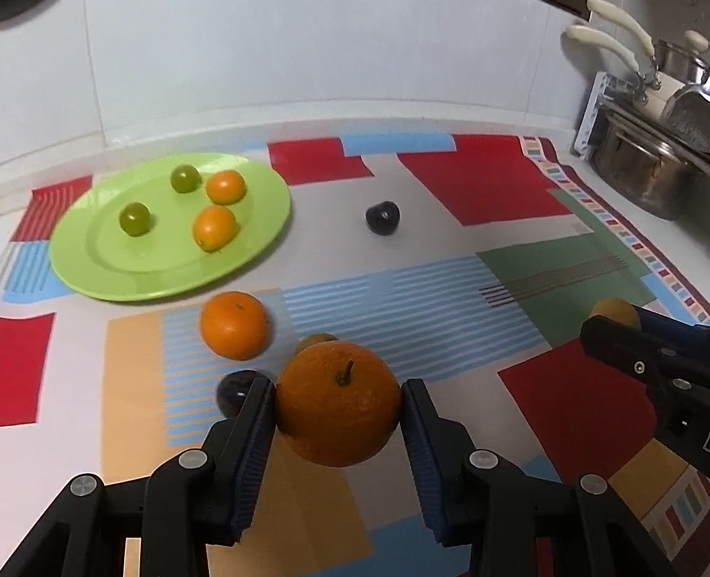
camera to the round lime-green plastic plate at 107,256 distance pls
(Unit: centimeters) Depth: 26.6 cm.
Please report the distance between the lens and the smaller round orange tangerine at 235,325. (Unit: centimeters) It's 20.0 cm away.
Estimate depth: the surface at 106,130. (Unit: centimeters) I'd estimate 33.5 cm.
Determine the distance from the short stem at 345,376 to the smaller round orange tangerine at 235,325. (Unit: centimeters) roughly 11.8 cm
